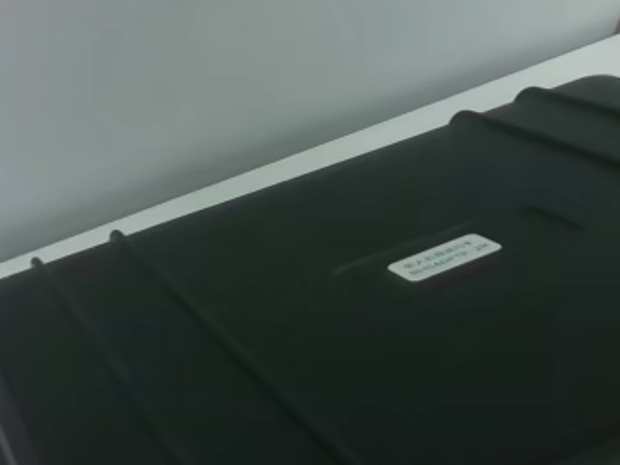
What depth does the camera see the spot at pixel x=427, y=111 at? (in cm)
That's 58.8 centimeters.

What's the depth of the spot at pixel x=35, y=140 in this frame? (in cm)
47.5 centimeters, roughly.

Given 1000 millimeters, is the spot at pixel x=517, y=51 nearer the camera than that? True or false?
true

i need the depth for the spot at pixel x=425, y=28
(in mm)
It's roughly 553 millimeters from the lens.

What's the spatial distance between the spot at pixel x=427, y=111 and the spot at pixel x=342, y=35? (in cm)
Just about 8.3 centimeters.

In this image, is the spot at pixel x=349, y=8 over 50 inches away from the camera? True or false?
false

